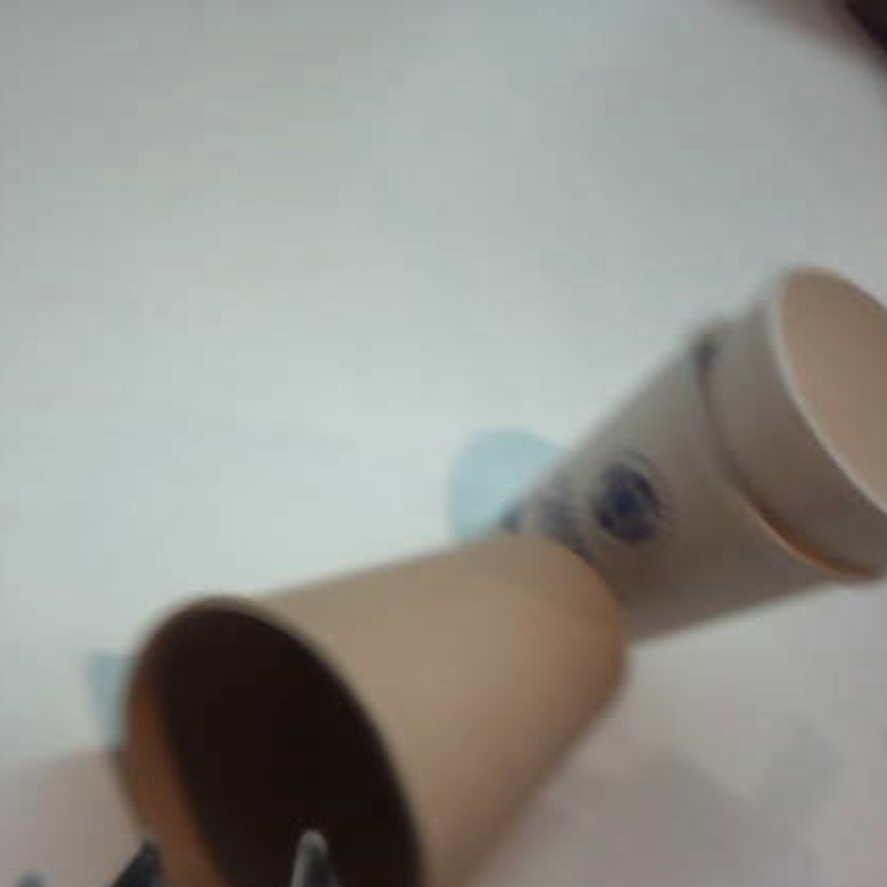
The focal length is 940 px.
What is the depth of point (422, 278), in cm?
33.0
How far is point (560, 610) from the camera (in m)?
0.205
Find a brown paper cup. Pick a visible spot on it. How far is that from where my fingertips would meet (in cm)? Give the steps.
Where the fingertips would meet: pixel (230, 883), depth ≈ 9.5 cm
Brown paper cup: pixel (385, 708), depth ≈ 15.1 cm
Ahead = object depth − fingertip depth = 15.1 − 9.5 = 5.6 cm
Right of the fingertips ≈ 1.9 cm
Down from the fingertips ≈ -0.5 cm
Distance = √(ahead² + right² + down²) = √(5.6² + 1.9² + (-0.5)²) = 5.9 cm
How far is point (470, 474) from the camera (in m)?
0.293
